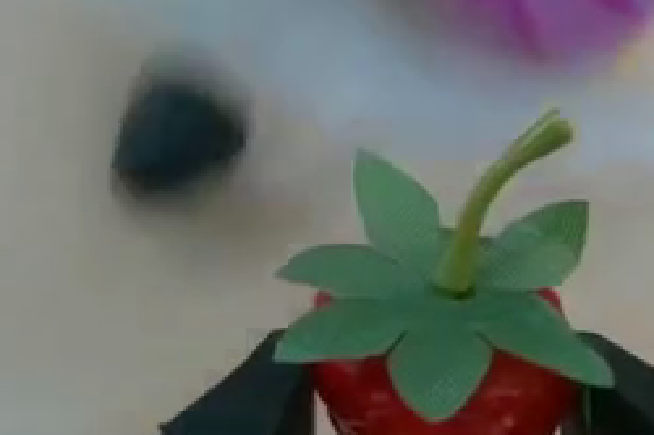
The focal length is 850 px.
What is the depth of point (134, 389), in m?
0.160
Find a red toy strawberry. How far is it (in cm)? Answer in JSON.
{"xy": [451, 360], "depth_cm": 9.0}
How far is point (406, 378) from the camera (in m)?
0.089
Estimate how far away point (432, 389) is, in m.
0.088
